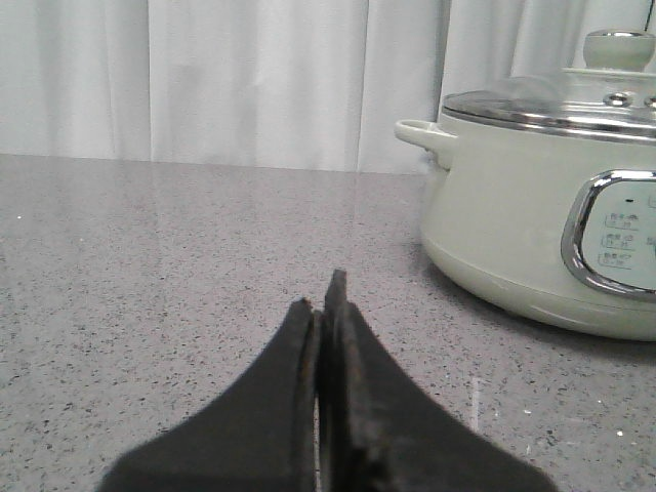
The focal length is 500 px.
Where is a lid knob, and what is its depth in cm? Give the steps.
Location: (617, 46)
Edges: (619, 30), (619, 70)
Apparent size = 70 - 30 = 40 px
Real size ≈ 2.7 cm
Distance from the camera = focal length · real size / apparent size = 500 · 2.7 / 40 = 33.8 cm
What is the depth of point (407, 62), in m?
0.736
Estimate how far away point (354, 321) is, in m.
0.111
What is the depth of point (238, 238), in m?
0.482
